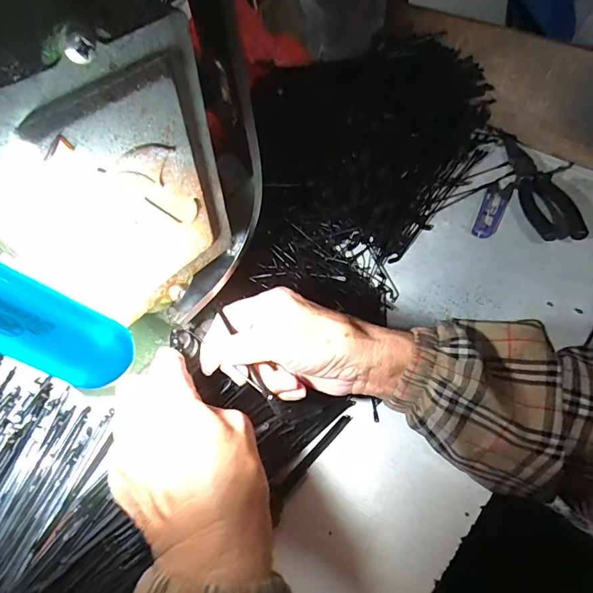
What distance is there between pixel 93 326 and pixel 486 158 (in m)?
0.52

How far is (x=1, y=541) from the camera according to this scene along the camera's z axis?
0.27 meters

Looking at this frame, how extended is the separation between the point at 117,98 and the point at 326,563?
0.943ft

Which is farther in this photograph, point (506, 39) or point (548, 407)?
point (506, 39)

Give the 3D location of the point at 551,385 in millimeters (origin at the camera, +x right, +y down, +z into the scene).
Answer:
(154, 54, 261)

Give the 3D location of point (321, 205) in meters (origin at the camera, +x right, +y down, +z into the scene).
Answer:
(0.025, -0.094, 0.442)

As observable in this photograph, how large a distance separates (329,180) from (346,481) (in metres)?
0.29

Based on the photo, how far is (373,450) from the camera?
1.042ft

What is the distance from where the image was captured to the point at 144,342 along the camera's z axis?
0.36m

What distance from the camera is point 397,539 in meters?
0.28

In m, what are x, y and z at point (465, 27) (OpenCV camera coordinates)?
(0.196, -0.314, 0.515)

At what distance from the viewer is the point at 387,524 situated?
28.6cm

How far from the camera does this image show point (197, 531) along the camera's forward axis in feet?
0.60

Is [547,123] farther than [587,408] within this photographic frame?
Yes

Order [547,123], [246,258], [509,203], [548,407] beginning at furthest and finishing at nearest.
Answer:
[547,123] > [509,203] > [246,258] > [548,407]

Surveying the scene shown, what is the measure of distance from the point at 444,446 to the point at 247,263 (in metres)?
0.23

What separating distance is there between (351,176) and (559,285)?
225 millimetres

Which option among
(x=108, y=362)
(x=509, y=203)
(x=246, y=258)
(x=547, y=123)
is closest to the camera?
(x=108, y=362)

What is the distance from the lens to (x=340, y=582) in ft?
0.87

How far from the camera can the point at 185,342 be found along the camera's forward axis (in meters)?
0.31

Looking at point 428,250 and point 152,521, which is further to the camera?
point 428,250

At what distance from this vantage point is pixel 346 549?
27.8cm

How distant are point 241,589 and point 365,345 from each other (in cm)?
15.6
